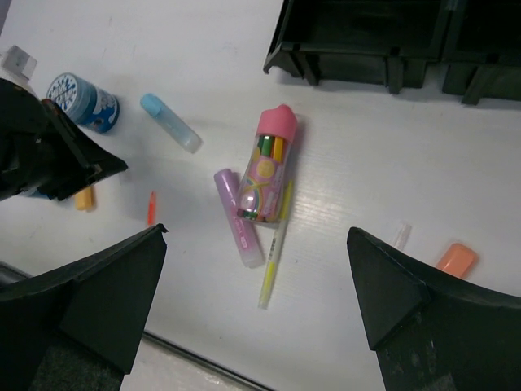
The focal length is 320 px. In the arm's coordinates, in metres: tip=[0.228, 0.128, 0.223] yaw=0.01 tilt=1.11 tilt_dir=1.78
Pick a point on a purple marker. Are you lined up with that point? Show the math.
Purple marker: pixel (233, 217)
Where the gripper would land if lowered vertically: (336, 248)
Gap right in the picture ≈ -0.113 m
Gap up in the picture ≈ 0.035 m
Picture right, in the arm's axes = (cos(yaw), sin(yaw)) = (cos(0.01), sin(0.01)) = (1.000, 0.010)
Picture up, in the arm's axes = (-sin(yaw), cos(yaw)) = (-0.010, 1.000)
Move = gap right × picture right + gap up × picture up = -0.113 × (1.000, 0.010) + 0.035 × (-0.010, 1.000) = (-0.113, 0.034) m
Target = tip + move = (0.228, 0.128) + (-0.113, 0.034) = (0.115, 0.162) m
Distance to move = √((-0.113)² + 0.034²) = 0.118 m
Lined up (within 0.02 m)? 0.118 ≥ 0.02, so no
